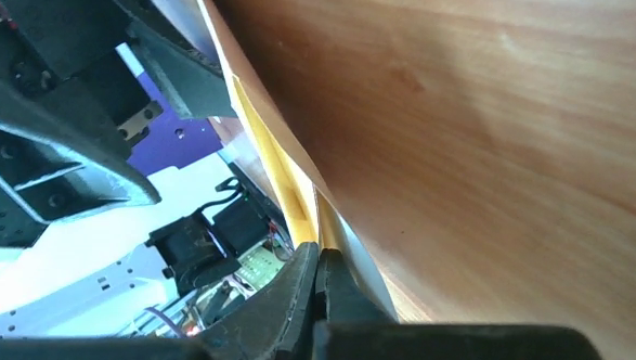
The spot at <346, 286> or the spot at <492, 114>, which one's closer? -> the spot at <492, 114>
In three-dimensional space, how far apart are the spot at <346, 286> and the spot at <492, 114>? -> 51 mm
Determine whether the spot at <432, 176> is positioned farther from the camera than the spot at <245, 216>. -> no
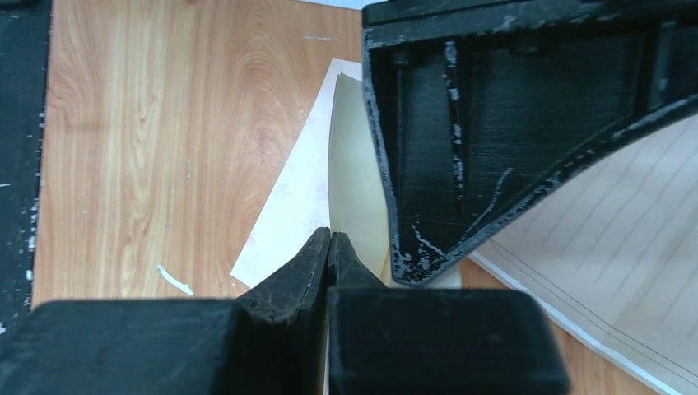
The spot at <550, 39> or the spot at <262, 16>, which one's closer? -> the spot at <550, 39>
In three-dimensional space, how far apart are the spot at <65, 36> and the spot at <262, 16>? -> 158 mm
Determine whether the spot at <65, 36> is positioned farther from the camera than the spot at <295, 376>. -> yes
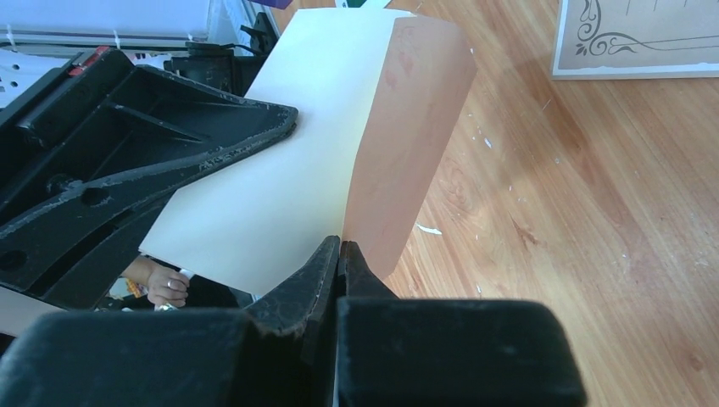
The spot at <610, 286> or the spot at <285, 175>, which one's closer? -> the spot at <285, 175>
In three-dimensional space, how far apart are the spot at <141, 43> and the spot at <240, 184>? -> 722 mm
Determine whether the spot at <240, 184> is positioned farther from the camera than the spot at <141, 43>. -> no
